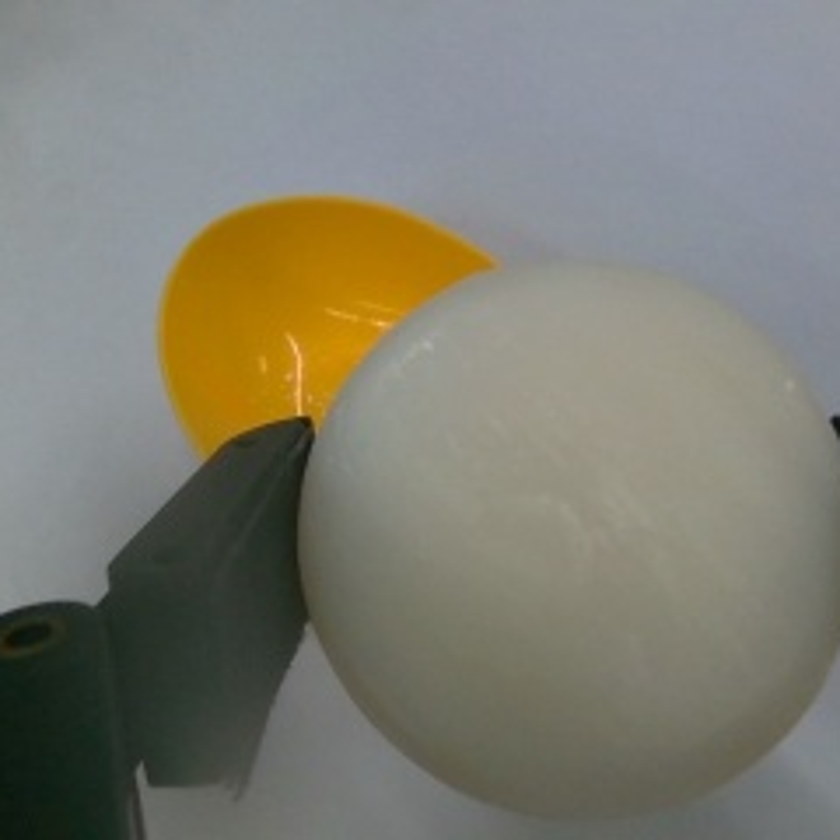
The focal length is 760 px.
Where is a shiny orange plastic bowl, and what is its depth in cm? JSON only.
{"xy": [295, 309], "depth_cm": 19.5}
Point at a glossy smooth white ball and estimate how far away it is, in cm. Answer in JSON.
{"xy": [575, 533], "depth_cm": 7.5}
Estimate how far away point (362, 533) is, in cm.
7.9
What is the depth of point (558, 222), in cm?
23.9
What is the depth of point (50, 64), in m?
0.302
